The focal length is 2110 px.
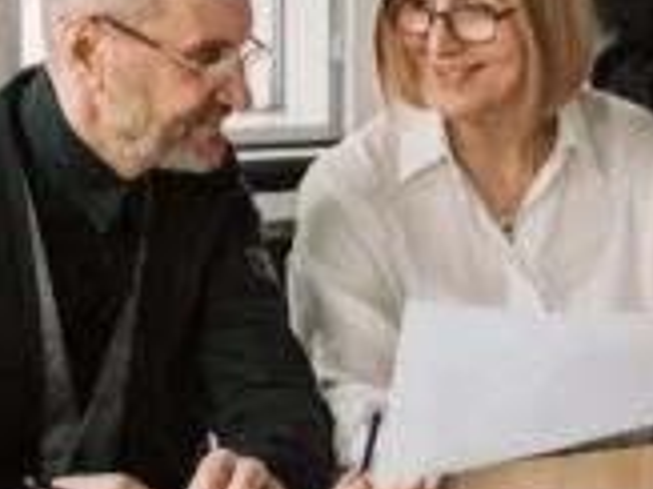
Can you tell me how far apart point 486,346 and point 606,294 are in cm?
64

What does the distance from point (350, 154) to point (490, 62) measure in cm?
18

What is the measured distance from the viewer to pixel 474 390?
171cm

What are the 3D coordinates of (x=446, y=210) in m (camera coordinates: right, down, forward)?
(0.13, -0.04, 2.28)

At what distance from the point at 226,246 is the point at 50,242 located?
198mm

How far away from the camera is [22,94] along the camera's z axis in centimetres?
199

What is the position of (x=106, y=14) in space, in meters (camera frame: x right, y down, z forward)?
(-0.20, -0.21, 1.90)

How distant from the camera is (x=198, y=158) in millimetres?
2011

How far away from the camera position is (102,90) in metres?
1.93

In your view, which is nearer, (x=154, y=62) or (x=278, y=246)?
(x=154, y=62)

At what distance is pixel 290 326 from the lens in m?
2.11

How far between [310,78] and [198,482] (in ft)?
5.90

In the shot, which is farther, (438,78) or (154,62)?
(438,78)

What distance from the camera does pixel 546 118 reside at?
92.2 inches

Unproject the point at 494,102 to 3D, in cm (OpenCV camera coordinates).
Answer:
(18, -15, 226)

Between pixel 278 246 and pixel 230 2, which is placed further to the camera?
pixel 278 246

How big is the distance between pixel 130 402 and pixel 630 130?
705mm

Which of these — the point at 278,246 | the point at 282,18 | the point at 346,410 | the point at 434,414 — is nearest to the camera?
the point at 434,414

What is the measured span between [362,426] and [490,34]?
1.49ft

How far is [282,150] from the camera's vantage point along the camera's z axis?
3.25 meters

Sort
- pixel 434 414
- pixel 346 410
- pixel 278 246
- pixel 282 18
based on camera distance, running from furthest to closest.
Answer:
pixel 282 18 > pixel 278 246 > pixel 346 410 > pixel 434 414

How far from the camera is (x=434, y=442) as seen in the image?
1710 millimetres

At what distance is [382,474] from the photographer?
5.65 ft
